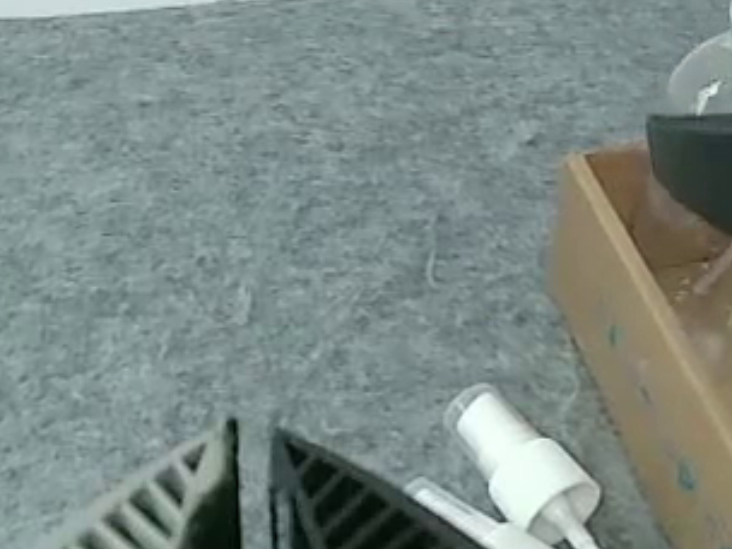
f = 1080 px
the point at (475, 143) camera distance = 491 millimeters
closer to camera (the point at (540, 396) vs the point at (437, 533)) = the point at (437, 533)
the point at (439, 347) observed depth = 411 millimeters
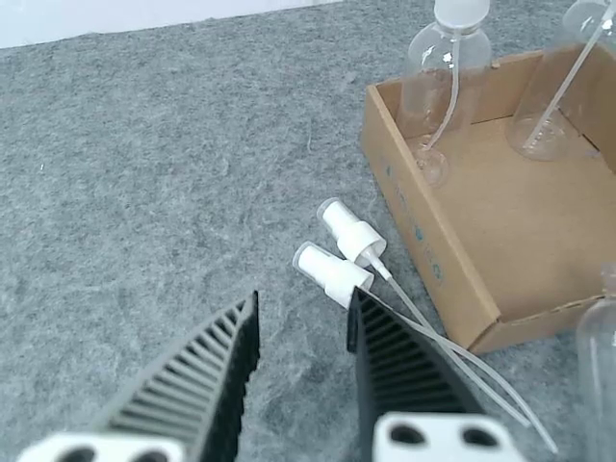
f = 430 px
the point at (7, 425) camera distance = 208 millimeters
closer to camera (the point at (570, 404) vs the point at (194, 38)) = the point at (570, 404)
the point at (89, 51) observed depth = 349 millimeters
